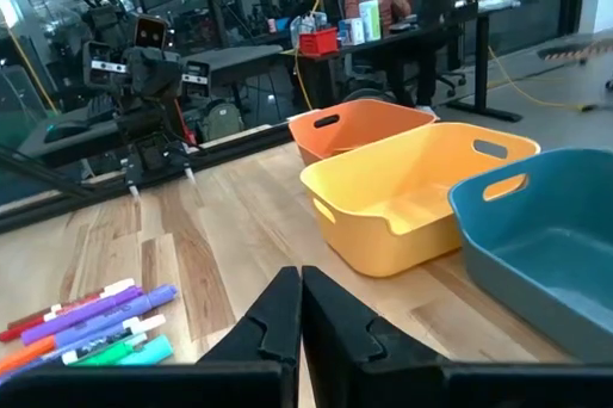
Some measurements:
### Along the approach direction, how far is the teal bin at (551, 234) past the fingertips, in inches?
9 inches

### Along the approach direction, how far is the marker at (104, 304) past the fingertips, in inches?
10 inches

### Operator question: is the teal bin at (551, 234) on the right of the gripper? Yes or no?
yes

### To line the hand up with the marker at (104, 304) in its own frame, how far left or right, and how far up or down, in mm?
179 millimeters to the left and 174 millimeters down

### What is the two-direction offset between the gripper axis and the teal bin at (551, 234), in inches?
10 inches to the right and 3 inches down

